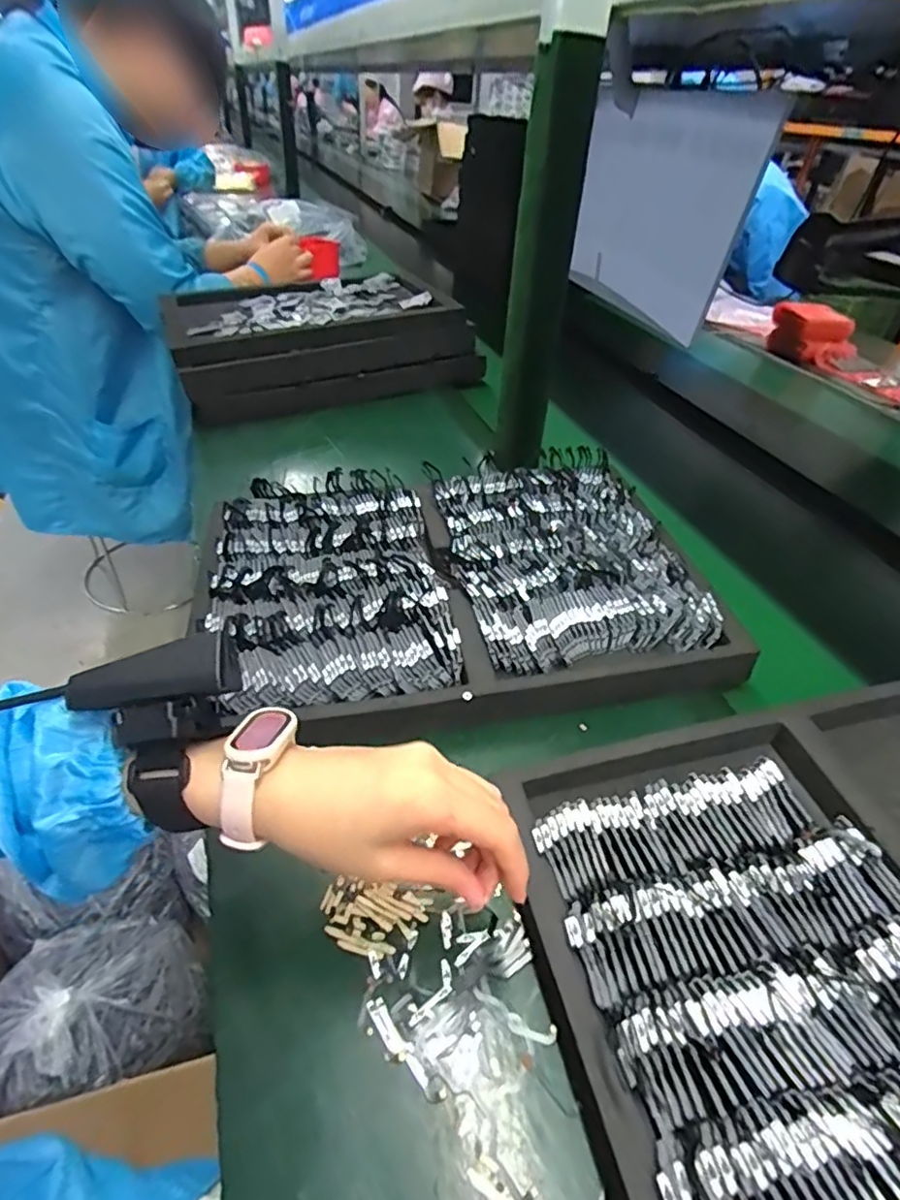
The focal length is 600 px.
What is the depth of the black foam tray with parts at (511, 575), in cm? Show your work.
Edge pixels: (216, 704), (750, 637)
Actual span ~ 48.1 cm
Apparent span = sqrt((750 - 216)**2 + (704 - 637)**2) = 538 px
Depth = focal length * actual span / apparent span = 600 * 48.1 / 538 = 53.6 cm
